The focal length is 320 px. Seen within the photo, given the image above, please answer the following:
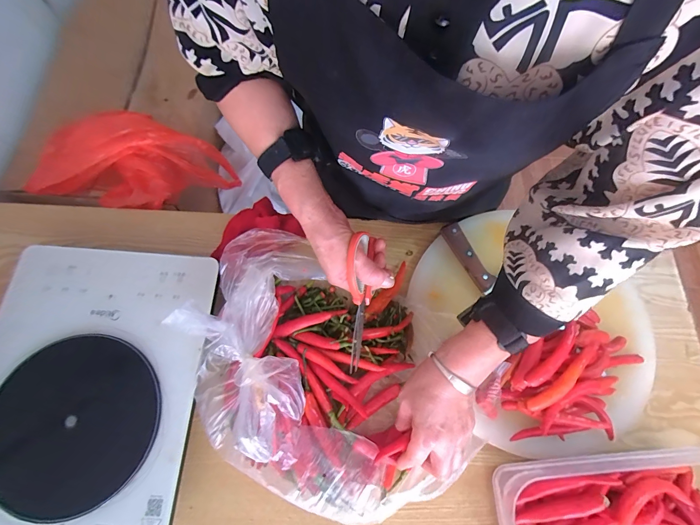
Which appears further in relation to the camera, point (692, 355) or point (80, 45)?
point (80, 45)

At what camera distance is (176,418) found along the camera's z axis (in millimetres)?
401

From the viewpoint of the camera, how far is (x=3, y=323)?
17.01 inches

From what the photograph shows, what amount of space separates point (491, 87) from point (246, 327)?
0.340 metres

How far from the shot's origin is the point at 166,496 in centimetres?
38.5

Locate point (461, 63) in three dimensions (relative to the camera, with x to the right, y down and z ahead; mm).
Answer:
(68, -121, 196)

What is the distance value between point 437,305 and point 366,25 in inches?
14.46

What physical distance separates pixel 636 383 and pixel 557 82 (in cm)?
47.9

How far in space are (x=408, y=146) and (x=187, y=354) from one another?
1.214ft

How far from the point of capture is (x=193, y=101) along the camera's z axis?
0.673 metres

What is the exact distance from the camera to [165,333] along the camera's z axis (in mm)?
422

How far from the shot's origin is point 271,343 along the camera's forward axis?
459 millimetres

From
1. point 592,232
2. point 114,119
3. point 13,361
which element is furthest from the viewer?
point 114,119

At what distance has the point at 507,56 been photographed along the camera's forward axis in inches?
7.21

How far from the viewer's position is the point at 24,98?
695mm

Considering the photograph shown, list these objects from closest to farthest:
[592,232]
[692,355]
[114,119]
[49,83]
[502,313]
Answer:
[592,232] < [502,313] < [692,355] < [114,119] < [49,83]

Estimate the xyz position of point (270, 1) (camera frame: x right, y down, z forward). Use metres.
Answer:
(-0.053, -0.173, 0.214)

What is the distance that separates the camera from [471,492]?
43.6 centimetres

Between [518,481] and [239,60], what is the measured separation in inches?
20.94

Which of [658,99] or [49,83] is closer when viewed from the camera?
[658,99]

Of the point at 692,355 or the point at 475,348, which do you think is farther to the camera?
the point at 692,355

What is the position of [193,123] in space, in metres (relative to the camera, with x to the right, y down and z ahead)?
(-0.327, -0.292, 0.676)

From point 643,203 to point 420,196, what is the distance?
18.9cm
